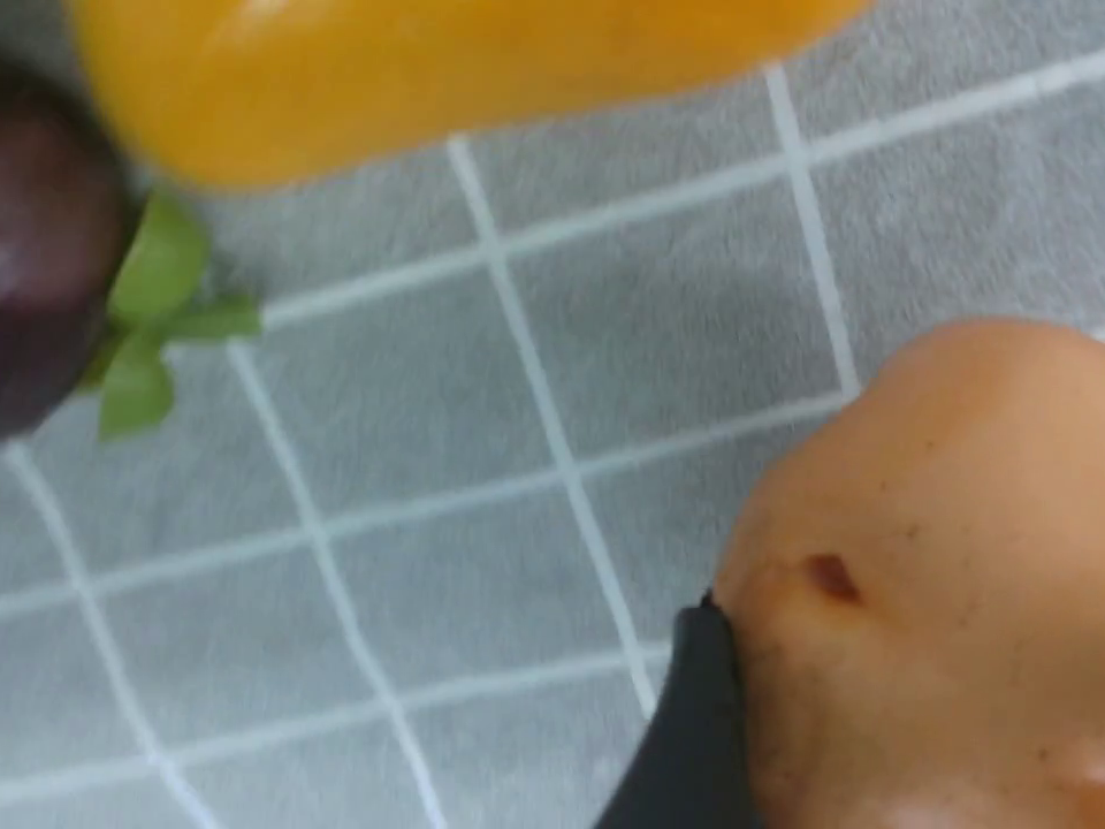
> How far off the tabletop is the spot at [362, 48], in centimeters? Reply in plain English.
Its height is 4.7 centimetres.
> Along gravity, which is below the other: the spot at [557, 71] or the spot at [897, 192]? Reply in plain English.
It's the spot at [897, 192].
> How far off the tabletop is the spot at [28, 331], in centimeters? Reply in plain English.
Its height is 4.5 centimetres.
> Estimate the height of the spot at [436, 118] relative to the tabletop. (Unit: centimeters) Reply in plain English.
Its height is 3.9 centimetres.
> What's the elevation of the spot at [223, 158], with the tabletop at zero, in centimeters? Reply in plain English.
Its height is 3.9 centimetres.
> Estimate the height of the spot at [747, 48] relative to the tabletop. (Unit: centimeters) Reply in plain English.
Its height is 3.7 centimetres.
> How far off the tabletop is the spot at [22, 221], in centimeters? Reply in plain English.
Its height is 4.3 centimetres.
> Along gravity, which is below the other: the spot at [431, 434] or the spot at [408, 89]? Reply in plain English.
The spot at [431, 434] is lower.
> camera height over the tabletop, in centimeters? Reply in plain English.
The camera is at 16.0 centimetres.
